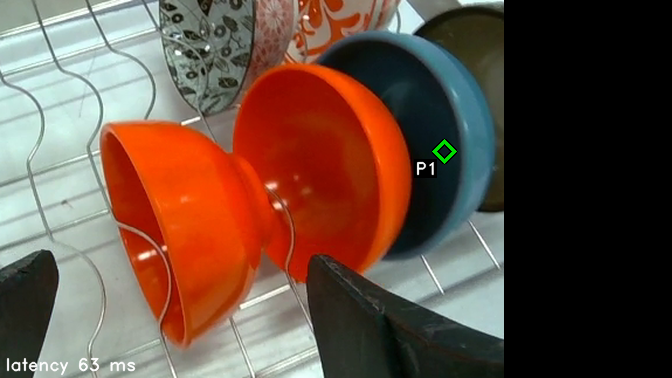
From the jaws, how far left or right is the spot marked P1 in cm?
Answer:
11.2 cm right
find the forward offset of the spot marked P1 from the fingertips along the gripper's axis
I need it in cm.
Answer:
Around 6.3 cm
